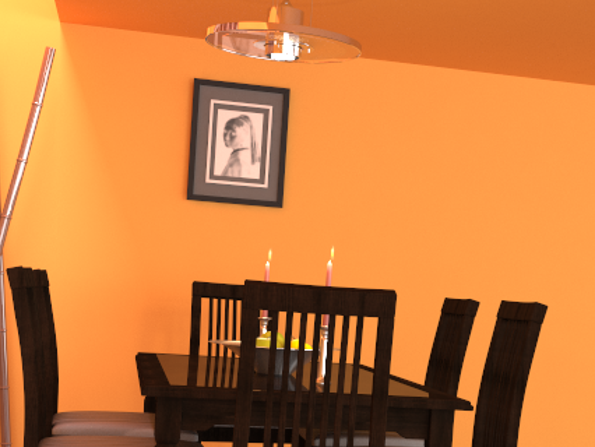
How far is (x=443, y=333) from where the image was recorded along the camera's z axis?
145 inches

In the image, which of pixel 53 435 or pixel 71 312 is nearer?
pixel 53 435

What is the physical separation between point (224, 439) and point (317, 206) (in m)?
1.39

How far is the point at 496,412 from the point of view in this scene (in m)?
3.00

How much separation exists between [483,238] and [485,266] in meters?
0.11

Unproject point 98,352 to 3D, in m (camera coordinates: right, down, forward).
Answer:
(-0.74, 0.49, 4.72)

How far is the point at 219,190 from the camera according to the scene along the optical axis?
4.79m

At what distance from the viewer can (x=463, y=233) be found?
493 cm

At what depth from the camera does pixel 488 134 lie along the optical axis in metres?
4.96

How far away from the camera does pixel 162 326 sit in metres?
4.75

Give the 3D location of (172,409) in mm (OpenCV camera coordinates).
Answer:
(-255, 383, 2566)

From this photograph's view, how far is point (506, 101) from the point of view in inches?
196

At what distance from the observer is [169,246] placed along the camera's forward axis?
4772 mm

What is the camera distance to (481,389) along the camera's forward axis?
3.11 metres

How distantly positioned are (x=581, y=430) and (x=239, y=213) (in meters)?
1.65

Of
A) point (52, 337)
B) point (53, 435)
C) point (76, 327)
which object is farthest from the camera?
point (76, 327)

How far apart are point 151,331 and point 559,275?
1.64 metres

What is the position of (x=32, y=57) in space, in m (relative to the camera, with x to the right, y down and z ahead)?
(-0.95, -0.59, 4.74)

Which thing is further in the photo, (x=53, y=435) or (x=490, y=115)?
(x=490, y=115)

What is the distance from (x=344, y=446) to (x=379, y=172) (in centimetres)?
177

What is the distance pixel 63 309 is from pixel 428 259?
1.40m

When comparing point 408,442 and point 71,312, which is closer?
point 408,442

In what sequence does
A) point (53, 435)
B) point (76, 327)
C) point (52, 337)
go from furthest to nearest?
1. point (76, 327)
2. point (52, 337)
3. point (53, 435)
